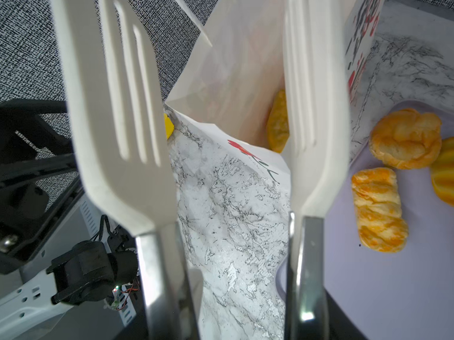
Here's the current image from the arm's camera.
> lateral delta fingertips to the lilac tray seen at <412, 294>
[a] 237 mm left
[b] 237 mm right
[b] 237 mm right
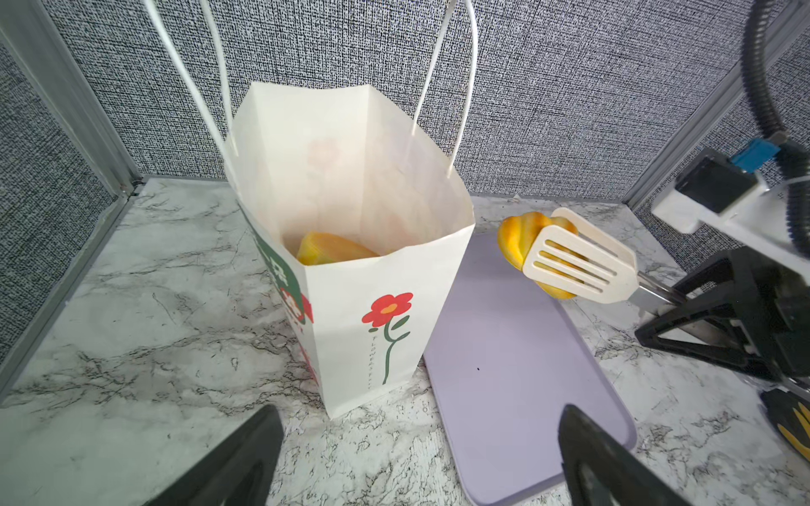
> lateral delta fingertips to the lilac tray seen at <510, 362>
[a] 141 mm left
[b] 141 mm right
[b] 141 mm right
